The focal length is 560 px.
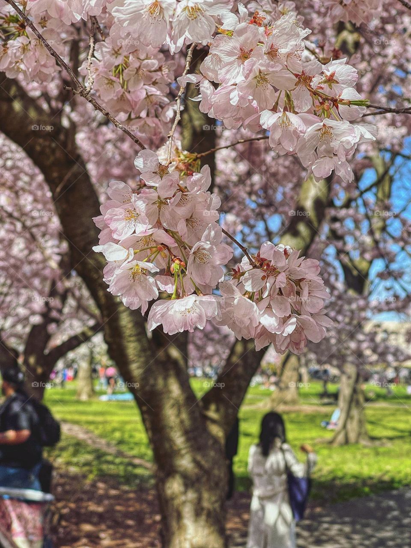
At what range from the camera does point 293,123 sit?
47.2 inches

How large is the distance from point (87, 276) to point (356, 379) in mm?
11728

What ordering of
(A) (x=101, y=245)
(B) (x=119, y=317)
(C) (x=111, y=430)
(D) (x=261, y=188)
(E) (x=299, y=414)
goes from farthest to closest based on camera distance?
(E) (x=299, y=414)
(C) (x=111, y=430)
(D) (x=261, y=188)
(B) (x=119, y=317)
(A) (x=101, y=245)

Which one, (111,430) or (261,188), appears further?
(111,430)

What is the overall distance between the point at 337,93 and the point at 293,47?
0.16m

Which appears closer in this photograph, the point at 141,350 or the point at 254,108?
the point at 254,108

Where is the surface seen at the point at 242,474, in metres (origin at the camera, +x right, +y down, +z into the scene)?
(0.74, 4.06, 11.35)

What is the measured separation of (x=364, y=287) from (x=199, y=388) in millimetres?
20027

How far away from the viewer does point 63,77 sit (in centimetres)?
592

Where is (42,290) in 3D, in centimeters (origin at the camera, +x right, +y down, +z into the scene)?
(-261, 26, 897)

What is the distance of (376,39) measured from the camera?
6566 millimetres

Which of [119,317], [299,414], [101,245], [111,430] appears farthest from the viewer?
[299,414]

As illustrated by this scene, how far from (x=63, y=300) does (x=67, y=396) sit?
27.0 m

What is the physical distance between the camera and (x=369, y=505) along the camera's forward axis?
9.23 m

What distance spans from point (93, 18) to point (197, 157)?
1.74ft

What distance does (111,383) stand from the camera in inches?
1423

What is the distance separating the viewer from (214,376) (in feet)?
42.7

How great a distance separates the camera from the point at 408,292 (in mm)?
8750

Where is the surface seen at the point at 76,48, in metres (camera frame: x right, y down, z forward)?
(-1.15, -2.00, 4.97)

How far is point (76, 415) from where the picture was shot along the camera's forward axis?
2158cm

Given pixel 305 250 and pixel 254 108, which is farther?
pixel 305 250

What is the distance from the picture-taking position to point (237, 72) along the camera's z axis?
122 cm

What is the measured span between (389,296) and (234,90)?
9742mm
